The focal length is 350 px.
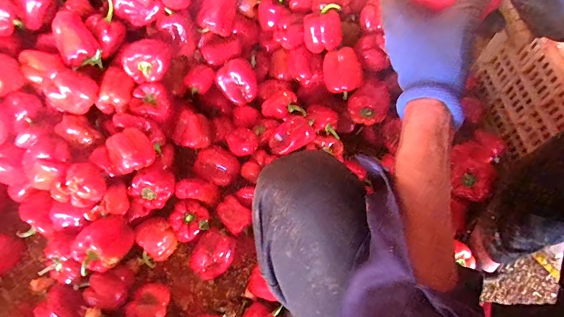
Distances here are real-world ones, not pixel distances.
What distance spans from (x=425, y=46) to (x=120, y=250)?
1.972ft

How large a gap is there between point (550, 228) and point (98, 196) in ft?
2.500

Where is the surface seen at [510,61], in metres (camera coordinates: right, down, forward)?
(0.484, -0.207, 0.756)

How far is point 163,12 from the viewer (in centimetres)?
75.7

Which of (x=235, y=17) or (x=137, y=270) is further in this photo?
(x=235, y=17)

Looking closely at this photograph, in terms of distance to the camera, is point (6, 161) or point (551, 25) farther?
point (6, 161)

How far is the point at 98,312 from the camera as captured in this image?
0.659m

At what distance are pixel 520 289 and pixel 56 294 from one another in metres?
0.917

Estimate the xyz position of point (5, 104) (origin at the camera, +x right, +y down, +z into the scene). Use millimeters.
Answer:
(-536, -104, 672)

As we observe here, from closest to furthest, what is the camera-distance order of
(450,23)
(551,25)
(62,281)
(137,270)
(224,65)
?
(450,23)
(551,25)
(62,281)
(137,270)
(224,65)

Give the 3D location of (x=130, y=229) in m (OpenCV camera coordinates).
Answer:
(-0.296, 0.138, 0.682)

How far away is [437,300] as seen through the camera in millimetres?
251

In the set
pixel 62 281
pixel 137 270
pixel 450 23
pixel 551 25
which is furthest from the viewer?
pixel 137 270

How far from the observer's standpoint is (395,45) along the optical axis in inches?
13.75

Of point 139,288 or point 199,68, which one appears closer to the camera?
point 139,288

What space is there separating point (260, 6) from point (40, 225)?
685mm

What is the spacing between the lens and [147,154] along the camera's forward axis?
69.4 cm

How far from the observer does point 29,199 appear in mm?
742

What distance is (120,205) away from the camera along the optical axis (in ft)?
2.237

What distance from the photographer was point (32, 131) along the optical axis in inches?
27.41

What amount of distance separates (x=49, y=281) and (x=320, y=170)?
654 mm

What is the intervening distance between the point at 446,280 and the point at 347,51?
0.604 m

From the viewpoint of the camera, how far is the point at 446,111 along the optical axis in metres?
0.308
